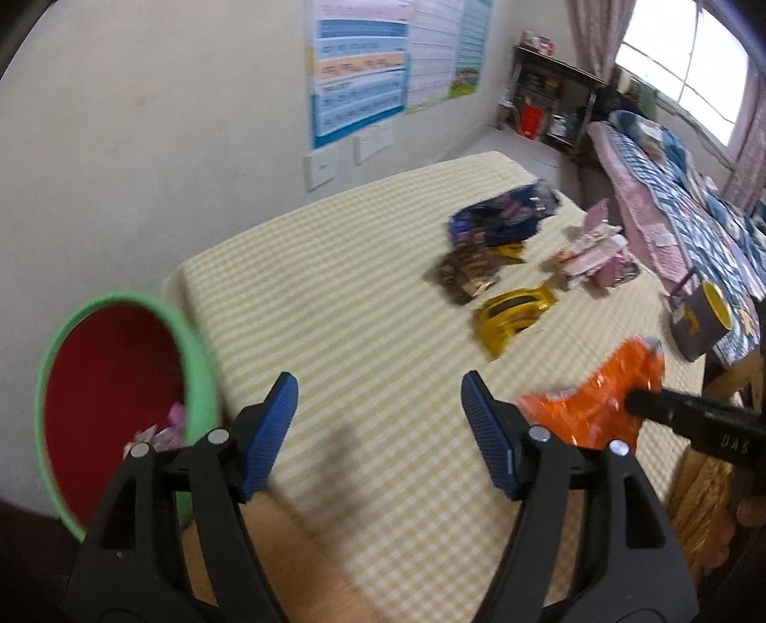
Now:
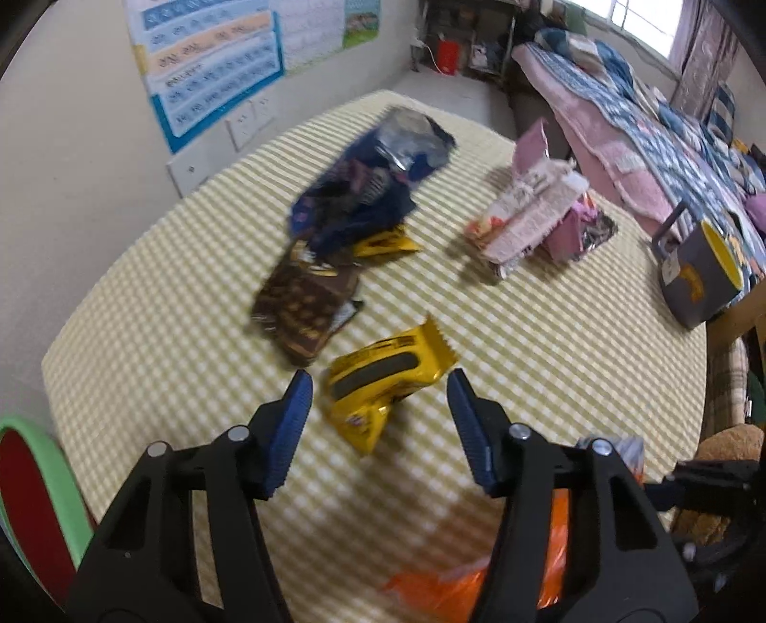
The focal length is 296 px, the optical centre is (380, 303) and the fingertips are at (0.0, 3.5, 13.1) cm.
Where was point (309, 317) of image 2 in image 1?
[479, 273]
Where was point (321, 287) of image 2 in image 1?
[490, 258]
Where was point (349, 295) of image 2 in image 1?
[499, 269]
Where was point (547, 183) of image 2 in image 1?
[603, 237]
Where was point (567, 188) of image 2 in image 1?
[614, 243]
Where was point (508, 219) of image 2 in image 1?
[579, 253]
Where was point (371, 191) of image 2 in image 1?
[515, 219]
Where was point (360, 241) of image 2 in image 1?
[502, 245]
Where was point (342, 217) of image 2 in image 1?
[492, 229]
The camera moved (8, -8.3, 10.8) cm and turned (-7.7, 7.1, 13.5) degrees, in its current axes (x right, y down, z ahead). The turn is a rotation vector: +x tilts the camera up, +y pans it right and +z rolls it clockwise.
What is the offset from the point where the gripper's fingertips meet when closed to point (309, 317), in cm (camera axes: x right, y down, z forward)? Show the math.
In image 1: (479, 273)
Lens distortion: too large to triangulate
Depth by eye ≈ 14.6 cm
Right of the camera = (x − centre x) × depth ÷ focal length = (309 − 380) × 14.6 ÷ 296 = -3.5 cm
Down from the camera = (y − centre y) × depth ÷ focal length = (317 − 303) × 14.6 ÷ 296 = 0.7 cm
From the fingertips = (right, down, depth) − fingertips = (-3.5, 0.7, 14.6) − (0.0, 3.5, 13.1) = (-3.5, -2.8, 1.5) cm
Between the fingers? no
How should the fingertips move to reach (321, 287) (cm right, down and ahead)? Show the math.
In image 1: (490, 258)
Lens distortion: too large to triangulate
Depth by eye ≈ 14.4 cm
Right of the camera = (x − centre x) × depth ÷ focal length = (321 − 380) × 14.4 ÷ 296 = -2.9 cm
Down from the camera = (y − centre y) × depth ÷ focal length = (287 − 303) × 14.4 ÷ 296 = -0.8 cm
From the fingertips = (right, down, depth) − fingertips = (-2.9, -0.8, 14.4) − (0.0, 3.5, 13.1) = (-2.9, -4.3, 1.3) cm
Between the fingers? no
